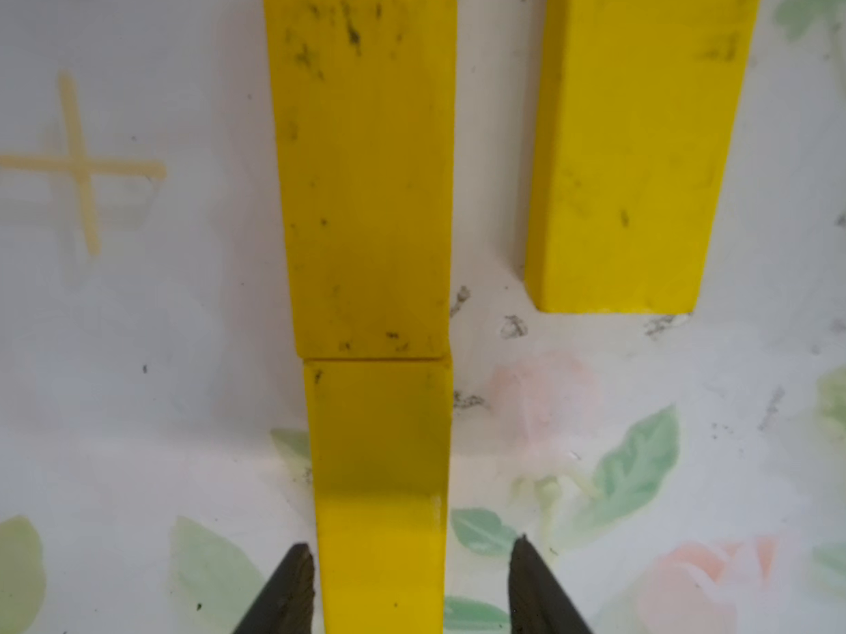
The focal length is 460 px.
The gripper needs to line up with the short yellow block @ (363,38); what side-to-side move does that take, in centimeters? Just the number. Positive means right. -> -0.8
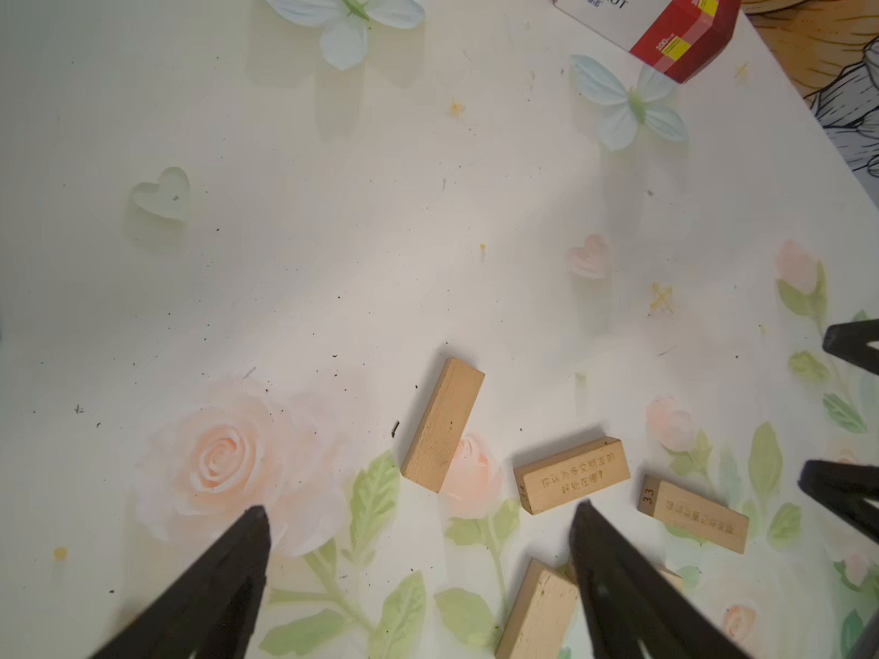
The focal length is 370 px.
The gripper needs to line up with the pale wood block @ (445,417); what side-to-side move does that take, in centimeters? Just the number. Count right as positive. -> 1.3
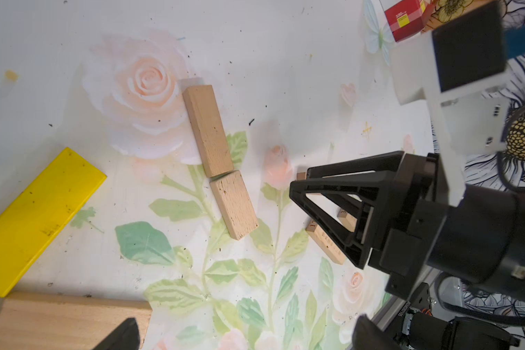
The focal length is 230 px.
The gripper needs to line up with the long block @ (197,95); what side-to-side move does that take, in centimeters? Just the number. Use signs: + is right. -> -4.5
